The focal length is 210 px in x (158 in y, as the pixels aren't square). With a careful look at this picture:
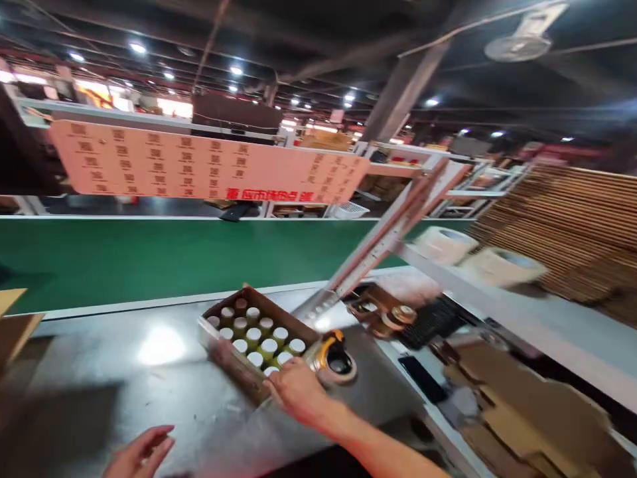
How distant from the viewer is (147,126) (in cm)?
87.3

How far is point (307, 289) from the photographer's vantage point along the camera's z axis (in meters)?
1.094

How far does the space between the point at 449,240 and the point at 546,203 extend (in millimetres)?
259

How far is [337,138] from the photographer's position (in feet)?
5.031

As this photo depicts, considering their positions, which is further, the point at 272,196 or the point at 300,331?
the point at 300,331

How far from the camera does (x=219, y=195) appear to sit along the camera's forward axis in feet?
1.376

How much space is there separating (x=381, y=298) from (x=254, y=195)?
960 millimetres

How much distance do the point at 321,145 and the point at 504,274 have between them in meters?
1.336

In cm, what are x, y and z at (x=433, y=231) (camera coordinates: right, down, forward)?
(34.0, -3.1, 78.3)

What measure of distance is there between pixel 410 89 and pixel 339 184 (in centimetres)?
372.9

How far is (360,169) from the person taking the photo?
0.547 metres

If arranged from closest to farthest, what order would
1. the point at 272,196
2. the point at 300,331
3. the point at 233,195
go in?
1. the point at 233,195
2. the point at 272,196
3. the point at 300,331

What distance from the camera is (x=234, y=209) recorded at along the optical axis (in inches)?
67.52

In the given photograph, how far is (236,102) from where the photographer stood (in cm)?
105.6

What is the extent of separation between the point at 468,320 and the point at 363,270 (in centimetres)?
83.4

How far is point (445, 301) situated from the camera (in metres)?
1.389

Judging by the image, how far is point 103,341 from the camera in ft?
1.797

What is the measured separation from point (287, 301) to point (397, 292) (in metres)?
0.507

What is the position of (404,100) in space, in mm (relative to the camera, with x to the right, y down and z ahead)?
(1108, -2507, 3274)

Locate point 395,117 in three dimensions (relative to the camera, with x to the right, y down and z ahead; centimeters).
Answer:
(102.8, -229.5, 337.5)

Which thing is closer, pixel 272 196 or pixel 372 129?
pixel 272 196

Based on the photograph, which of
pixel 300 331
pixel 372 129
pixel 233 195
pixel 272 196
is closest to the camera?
pixel 233 195

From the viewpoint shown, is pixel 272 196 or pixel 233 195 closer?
pixel 233 195
